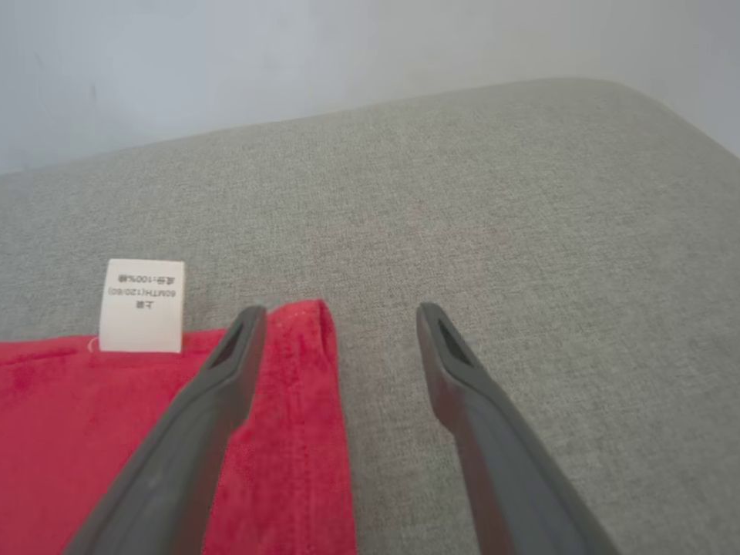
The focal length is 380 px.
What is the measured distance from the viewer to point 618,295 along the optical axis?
152 millimetres

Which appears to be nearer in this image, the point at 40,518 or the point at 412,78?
the point at 40,518

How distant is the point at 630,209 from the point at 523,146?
0.068 metres

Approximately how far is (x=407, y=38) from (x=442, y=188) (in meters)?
0.264

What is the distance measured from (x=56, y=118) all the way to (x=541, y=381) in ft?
1.608

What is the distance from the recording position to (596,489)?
4.21 inches

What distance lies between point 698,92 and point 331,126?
495mm

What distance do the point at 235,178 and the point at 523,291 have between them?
0.167 m

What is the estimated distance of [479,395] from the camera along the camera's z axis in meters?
0.078

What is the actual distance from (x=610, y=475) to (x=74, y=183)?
316 millimetres

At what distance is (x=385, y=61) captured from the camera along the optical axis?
1.303 ft

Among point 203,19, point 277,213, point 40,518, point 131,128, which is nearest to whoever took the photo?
point 40,518

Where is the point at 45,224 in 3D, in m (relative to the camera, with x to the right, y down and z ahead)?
(-0.183, -0.030, 0.205)

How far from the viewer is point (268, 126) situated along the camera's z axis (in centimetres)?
27.3

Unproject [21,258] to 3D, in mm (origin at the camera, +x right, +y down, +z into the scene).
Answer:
(-179, -10, 184)

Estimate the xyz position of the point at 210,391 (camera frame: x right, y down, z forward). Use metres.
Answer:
(-0.034, 0.024, 0.078)

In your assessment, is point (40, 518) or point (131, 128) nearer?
point (40, 518)

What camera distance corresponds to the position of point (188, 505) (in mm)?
59

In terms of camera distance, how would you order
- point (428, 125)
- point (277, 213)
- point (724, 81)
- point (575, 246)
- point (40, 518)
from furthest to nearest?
point (724, 81) → point (428, 125) → point (277, 213) → point (575, 246) → point (40, 518)

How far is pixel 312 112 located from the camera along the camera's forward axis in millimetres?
417

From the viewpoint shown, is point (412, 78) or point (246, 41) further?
point (412, 78)

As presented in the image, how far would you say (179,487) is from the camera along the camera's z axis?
0.059 metres

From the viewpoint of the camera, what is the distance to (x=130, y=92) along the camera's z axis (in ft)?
1.222
